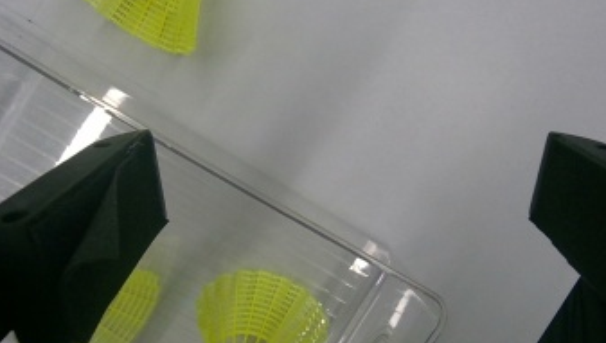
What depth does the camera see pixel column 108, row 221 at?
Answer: 7.3 cm
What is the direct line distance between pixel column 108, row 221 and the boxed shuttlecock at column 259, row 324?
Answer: 16.6 cm
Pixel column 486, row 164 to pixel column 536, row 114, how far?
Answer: 4.3 cm
